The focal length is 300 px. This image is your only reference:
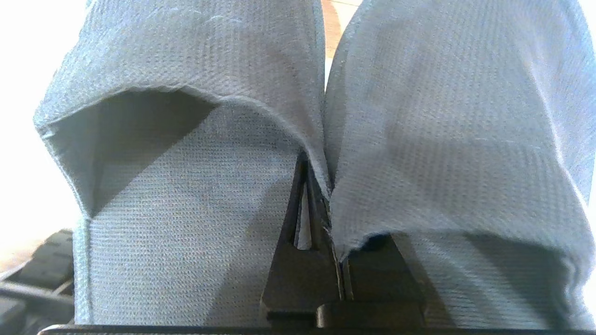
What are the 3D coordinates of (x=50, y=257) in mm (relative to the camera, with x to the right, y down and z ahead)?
(-311, 112, 372)

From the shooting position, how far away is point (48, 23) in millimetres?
414

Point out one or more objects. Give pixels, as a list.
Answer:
- slippers [209, 210]

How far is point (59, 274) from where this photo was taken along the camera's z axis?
35.7 centimetres

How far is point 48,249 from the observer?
0.378 meters

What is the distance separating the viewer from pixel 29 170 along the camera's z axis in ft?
1.559

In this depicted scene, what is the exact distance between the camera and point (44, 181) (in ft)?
1.570

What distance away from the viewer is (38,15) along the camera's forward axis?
412mm

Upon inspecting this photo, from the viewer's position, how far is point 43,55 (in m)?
0.426

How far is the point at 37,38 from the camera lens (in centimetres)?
42.0
